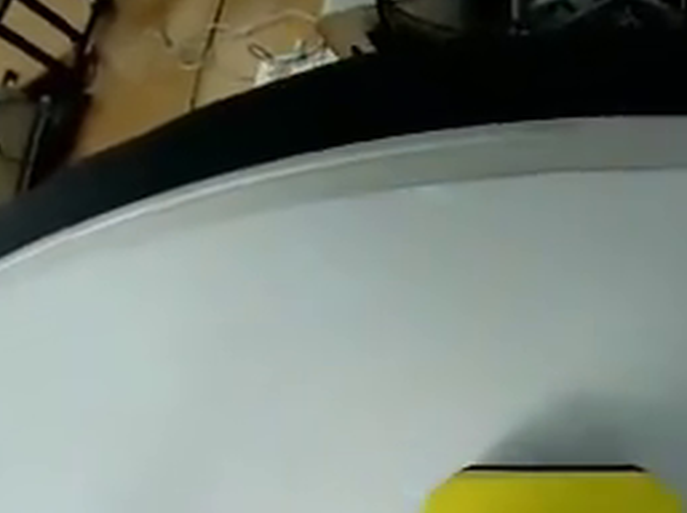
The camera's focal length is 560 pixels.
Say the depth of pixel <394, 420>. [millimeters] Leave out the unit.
141
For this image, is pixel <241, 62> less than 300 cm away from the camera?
yes
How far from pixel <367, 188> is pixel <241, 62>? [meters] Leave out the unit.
1.34
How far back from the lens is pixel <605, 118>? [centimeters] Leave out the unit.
14
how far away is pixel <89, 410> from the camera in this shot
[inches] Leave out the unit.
8
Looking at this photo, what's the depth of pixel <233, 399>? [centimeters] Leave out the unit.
17
